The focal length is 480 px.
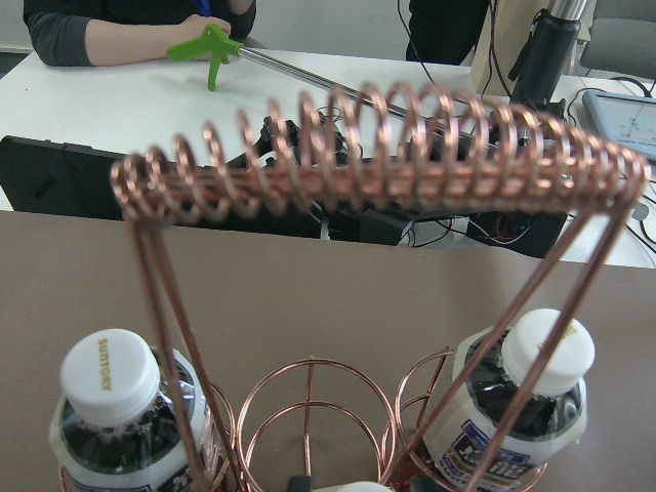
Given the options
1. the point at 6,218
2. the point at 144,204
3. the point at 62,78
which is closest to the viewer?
the point at 144,204

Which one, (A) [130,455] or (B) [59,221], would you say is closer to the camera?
(A) [130,455]

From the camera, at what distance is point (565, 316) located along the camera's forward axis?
0.636 feet

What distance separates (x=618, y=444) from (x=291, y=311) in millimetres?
307

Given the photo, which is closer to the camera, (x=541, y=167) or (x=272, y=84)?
(x=541, y=167)

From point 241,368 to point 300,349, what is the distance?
0.056 meters

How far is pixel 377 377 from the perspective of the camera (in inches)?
16.78

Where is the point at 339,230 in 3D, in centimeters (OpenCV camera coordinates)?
(1.3, -2.2, 56.5)

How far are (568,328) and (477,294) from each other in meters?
0.310

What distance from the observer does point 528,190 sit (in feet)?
0.370

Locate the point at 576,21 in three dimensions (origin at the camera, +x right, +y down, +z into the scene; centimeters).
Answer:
(39.5, -36.2, 75.5)

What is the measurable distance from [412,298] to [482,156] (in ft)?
1.260

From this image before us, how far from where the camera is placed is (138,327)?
17.42 inches

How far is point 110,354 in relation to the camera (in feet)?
0.617

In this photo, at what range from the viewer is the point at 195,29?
0.955 metres

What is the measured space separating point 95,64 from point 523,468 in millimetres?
1028

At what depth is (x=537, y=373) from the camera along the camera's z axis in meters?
0.184

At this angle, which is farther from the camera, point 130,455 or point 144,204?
point 130,455

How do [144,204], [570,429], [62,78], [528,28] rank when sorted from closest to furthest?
1. [144,204]
2. [570,429]
3. [528,28]
4. [62,78]

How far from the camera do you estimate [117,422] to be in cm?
18.5

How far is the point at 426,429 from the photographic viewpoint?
24.9 cm

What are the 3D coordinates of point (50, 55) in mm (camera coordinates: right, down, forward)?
(-543, -377, 928)

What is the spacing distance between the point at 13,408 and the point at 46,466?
0.203 ft
